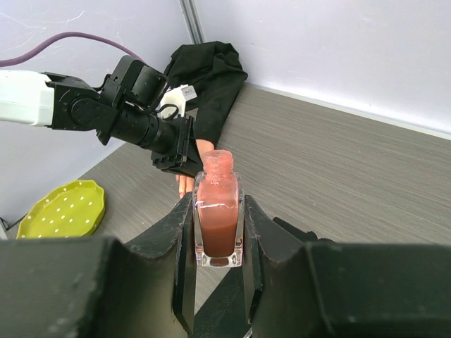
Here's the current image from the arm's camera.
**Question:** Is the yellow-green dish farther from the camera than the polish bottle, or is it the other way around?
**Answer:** The yellow-green dish.

